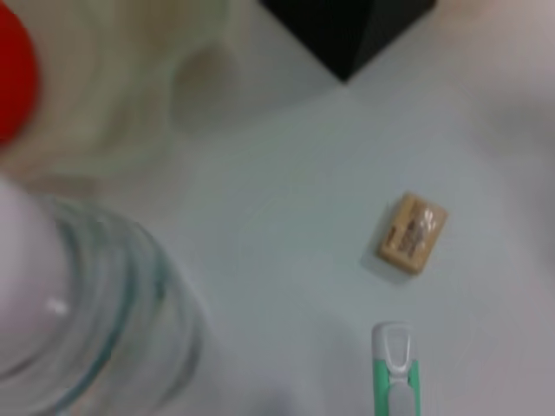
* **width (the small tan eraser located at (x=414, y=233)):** 2.3 cm
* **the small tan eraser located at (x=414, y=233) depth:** 25.3 cm
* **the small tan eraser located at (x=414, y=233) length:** 3.6 cm
